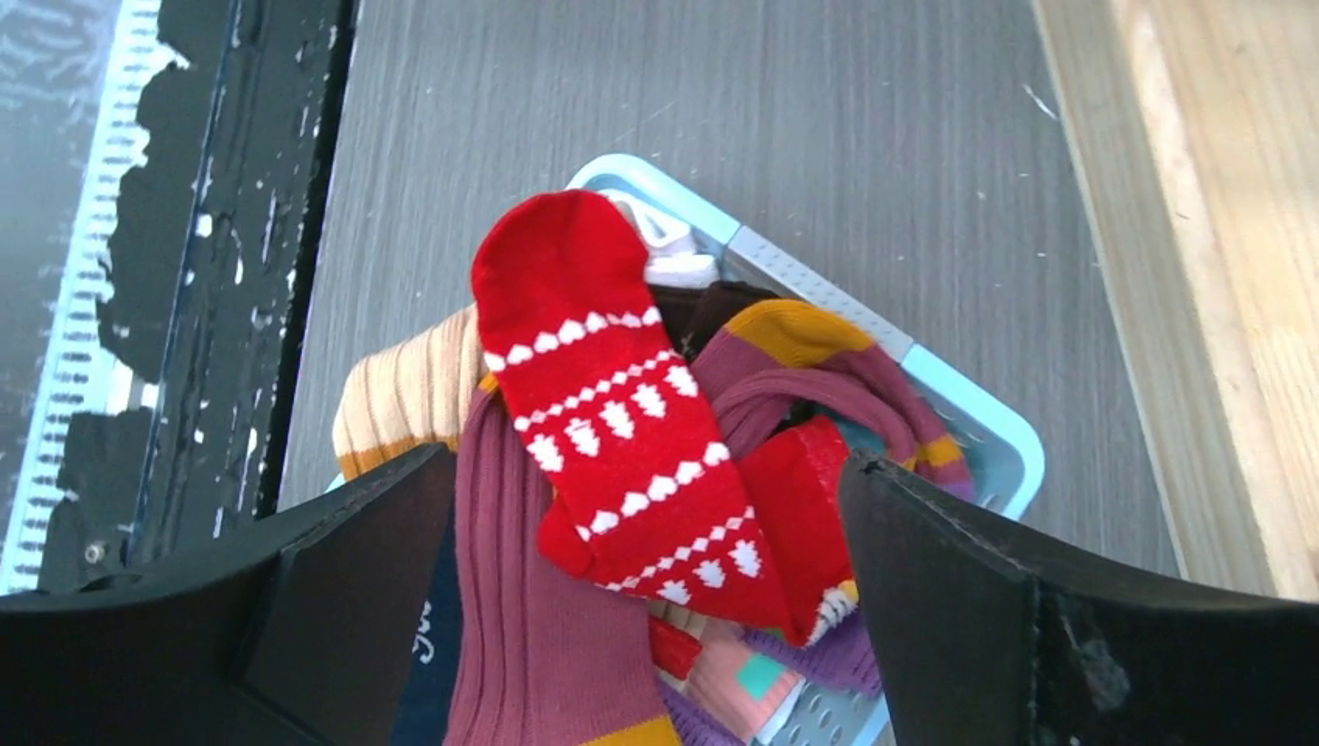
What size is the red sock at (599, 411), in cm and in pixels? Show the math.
Real size ≈ 14.7 cm
Endpoints: (518, 207), (676, 602)
Size in pixels = √((676 − 518)² + (602 − 207)²) = 425 px
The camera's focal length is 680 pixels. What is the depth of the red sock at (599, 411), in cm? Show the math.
Depth = focal length × real size ÷ size in pixels = 680 × 14.7 ÷ 425 = 23.5 cm
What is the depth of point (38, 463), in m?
0.34
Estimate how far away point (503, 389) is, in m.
0.23
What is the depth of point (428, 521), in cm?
13.8
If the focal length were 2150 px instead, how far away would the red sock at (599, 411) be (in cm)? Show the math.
Depth = focal length × real size ÷ size in pixels = 2150 × 14.7 ÷ 425 = 74.4 cm
